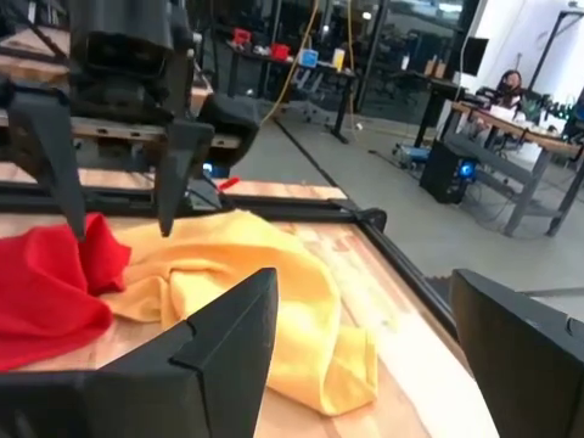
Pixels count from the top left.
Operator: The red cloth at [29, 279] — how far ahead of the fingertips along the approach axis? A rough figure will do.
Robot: 10 inches or so.
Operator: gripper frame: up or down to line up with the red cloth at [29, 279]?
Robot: It's down in the gripper's frame.
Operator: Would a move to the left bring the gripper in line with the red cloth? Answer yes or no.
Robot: Yes.
